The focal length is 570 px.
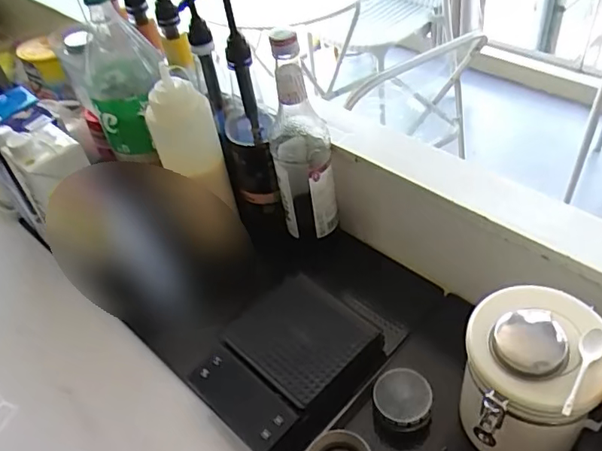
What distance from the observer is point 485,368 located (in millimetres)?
499

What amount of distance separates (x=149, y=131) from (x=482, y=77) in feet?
5.299

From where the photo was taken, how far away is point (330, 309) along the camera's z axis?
63.9 cm

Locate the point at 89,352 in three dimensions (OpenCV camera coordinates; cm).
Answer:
(-26.5, 15.9, 72.5)

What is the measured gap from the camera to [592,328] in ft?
1.608

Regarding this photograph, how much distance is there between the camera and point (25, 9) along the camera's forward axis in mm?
1073

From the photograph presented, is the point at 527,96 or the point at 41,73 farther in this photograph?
the point at 527,96

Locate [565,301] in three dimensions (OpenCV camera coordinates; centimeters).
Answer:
(24.1, 6.9, 51.1)

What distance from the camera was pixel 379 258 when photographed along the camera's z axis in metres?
0.761

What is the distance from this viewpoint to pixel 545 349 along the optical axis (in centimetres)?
49.2

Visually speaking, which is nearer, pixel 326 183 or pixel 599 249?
pixel 599 249

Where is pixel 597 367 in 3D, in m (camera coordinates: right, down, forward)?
(0.249, 0.120, 0.471)

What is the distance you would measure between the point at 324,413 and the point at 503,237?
0.264 metres

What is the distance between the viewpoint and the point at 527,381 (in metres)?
0.476

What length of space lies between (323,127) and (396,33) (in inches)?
55.46

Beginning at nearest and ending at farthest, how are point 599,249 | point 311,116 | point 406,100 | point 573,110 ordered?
point 599,249 → point 311,116 → point 406,100 → point 573,110

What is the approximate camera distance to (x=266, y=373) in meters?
0.609

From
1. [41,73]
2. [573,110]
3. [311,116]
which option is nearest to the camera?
[311,116]

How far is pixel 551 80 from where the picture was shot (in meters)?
1.891

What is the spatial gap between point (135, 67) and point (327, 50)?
1.597 meters

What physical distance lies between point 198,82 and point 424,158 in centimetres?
31.9

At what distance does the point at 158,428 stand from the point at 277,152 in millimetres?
340

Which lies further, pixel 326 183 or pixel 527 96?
pixel 527 96
